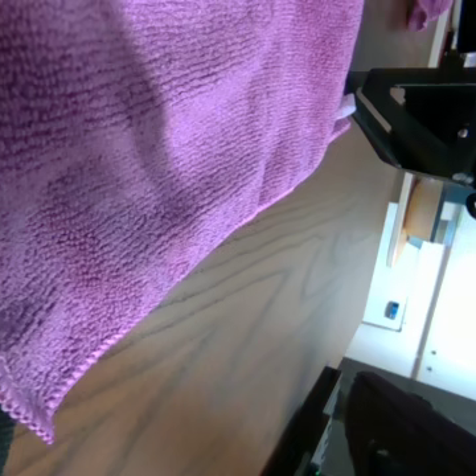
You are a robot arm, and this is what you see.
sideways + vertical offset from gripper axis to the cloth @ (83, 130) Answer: Left by 0.019 metres and up by 0.052 metres
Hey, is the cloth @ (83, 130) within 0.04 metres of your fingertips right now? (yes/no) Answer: No
